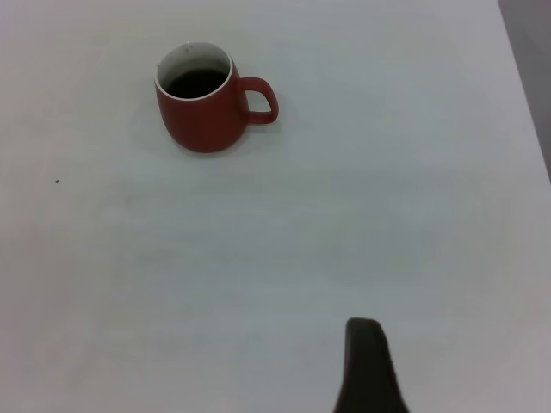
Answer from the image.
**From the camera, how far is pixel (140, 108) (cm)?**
Around 61.6 cm

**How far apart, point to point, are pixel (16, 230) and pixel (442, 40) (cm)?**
Around 53.7 cm

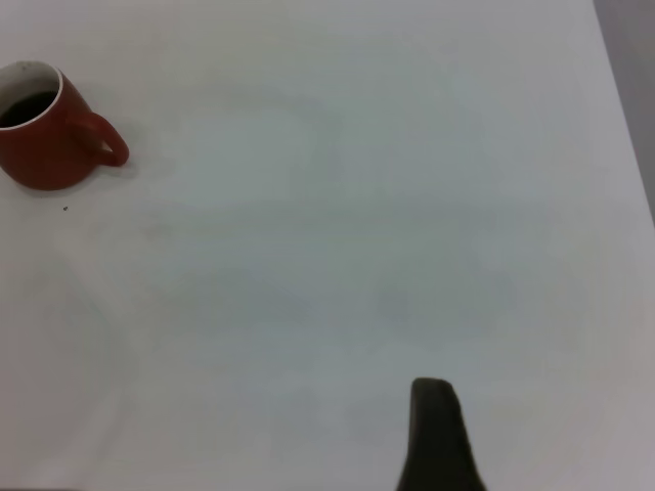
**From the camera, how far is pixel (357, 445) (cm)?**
Around 45.7 cm

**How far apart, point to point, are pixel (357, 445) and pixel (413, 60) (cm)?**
Around 39.7 cm

